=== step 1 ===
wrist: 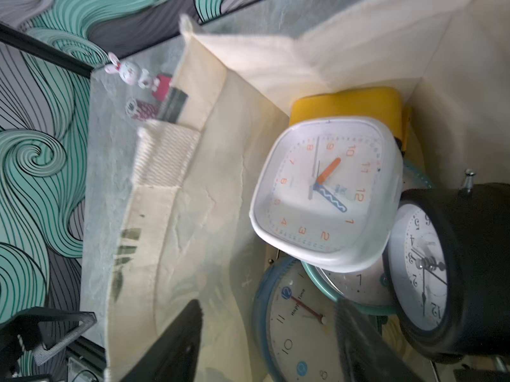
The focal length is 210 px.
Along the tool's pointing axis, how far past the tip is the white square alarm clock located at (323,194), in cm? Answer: 6.6 cm.
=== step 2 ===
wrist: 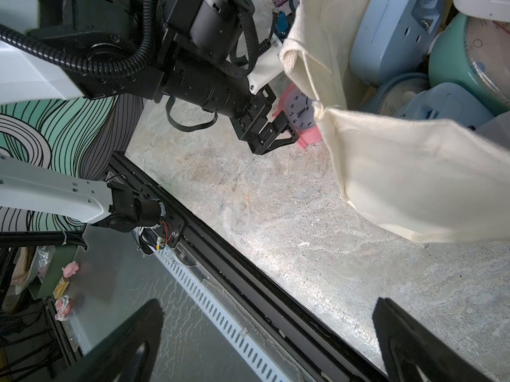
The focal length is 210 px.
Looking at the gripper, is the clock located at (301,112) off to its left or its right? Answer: Right.
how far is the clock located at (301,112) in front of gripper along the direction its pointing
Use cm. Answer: 34.9 cm.
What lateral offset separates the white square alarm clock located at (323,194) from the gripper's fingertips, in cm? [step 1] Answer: Right 3.9 cm.
